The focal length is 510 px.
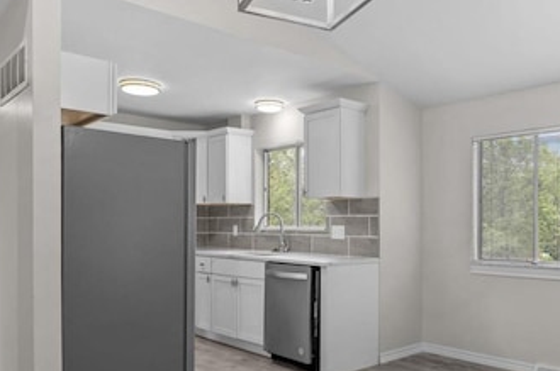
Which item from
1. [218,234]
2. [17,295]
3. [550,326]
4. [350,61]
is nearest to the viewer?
[17,295]

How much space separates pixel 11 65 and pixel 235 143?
2.93 meters

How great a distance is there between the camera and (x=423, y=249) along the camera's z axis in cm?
460

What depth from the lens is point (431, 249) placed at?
452 centimetres

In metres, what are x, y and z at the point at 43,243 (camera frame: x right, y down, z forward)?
(-1.13, 0.29, 2.70)

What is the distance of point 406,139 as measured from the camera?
15.0ft

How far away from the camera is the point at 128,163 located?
10.4ft

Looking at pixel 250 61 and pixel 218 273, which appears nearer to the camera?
pixel 250 61

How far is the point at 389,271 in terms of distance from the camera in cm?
433

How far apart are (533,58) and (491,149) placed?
0.93 m

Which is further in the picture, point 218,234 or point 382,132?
point 218,234

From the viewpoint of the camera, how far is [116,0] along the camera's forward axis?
10.2ft

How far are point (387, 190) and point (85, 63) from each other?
2458 mm

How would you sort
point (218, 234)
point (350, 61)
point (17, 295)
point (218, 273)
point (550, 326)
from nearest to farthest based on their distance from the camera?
point (17, 295), point (550, 326), point (350, 61), point (218, 273), point (218, 234)

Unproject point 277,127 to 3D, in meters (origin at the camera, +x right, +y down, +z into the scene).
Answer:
(0.01, -0.62, 5.70)

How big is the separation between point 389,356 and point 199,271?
2.18m

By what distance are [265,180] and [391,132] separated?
6.35 feet

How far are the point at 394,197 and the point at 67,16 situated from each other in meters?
2.72

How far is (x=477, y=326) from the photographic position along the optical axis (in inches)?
160

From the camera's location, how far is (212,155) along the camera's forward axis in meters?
6.01

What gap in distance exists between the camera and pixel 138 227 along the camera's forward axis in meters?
3.19

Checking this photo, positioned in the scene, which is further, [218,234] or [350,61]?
[218,234]

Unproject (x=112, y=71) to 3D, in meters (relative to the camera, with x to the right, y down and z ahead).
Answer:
(-0.96, -0.66, 3.29)
